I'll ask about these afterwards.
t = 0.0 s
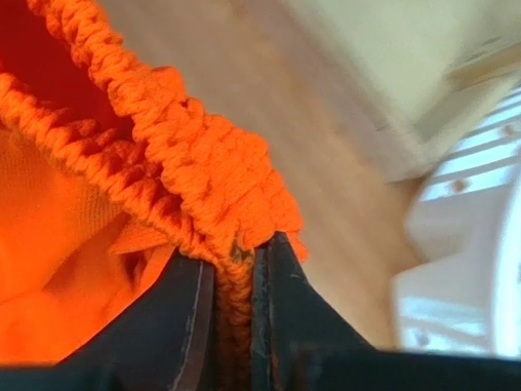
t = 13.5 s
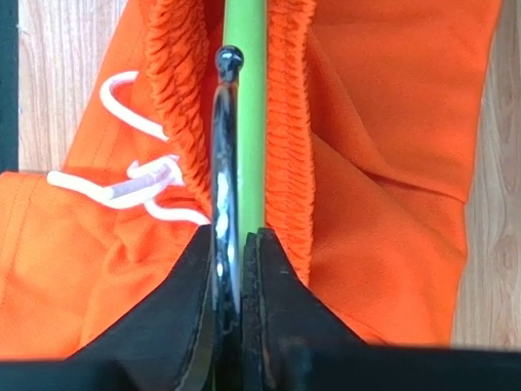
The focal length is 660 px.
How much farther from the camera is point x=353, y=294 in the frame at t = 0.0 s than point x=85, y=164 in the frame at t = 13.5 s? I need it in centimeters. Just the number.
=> 14.8
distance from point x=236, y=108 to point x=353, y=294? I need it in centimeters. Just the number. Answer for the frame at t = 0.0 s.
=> 15.8
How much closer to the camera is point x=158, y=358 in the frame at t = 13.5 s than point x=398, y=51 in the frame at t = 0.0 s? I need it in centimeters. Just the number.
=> 42.7
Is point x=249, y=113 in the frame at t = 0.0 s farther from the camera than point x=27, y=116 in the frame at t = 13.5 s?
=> Yes
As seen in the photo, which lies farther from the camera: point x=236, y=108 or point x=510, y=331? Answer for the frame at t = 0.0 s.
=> point x=236, y=108
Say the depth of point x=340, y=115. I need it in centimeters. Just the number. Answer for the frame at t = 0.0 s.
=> 47.9
